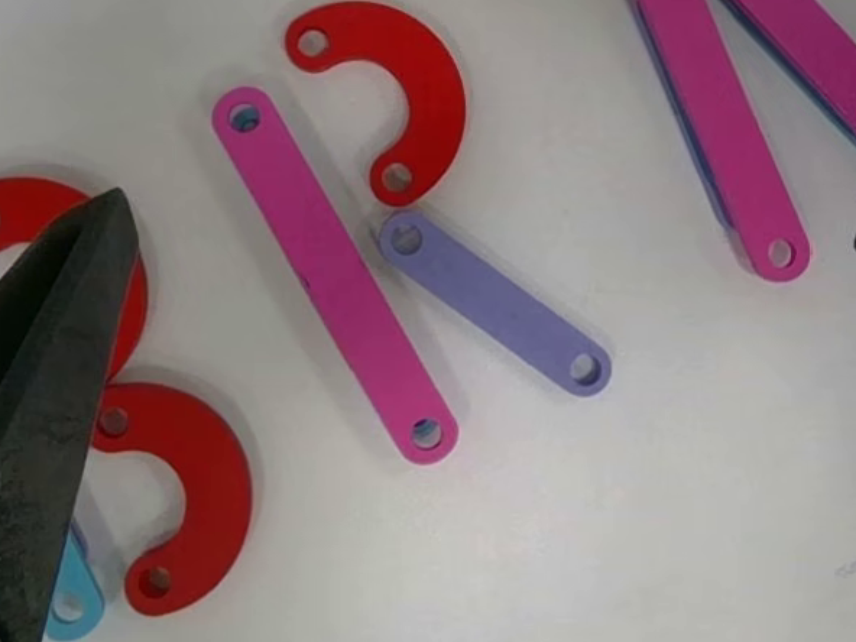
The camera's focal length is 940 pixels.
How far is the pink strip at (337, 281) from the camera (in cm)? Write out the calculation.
Real size ~ 13.1 cm
Edges: (230, 93), (439, 459)
Apparent size = sqrt((439 - 230)**2 + (459 - 93)**2) = 421 px
Depth = focal length * real size / apparent size = 940 * 13.1 / 421 = 29.2 cm
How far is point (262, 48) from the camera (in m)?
0.30
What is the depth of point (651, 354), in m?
0.31
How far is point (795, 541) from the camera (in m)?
0.31
